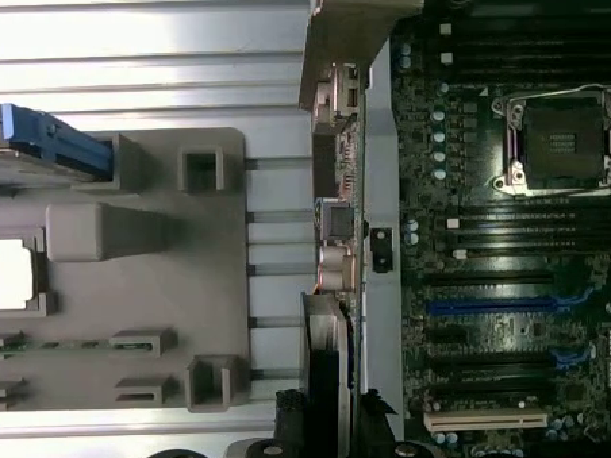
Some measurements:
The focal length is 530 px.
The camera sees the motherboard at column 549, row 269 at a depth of 0.384 m.
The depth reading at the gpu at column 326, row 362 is 0.143 m.
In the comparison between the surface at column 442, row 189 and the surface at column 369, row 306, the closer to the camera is the surface at column 369, row 306.
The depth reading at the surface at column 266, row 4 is 0.402 m.
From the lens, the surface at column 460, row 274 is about 0.382 m away.
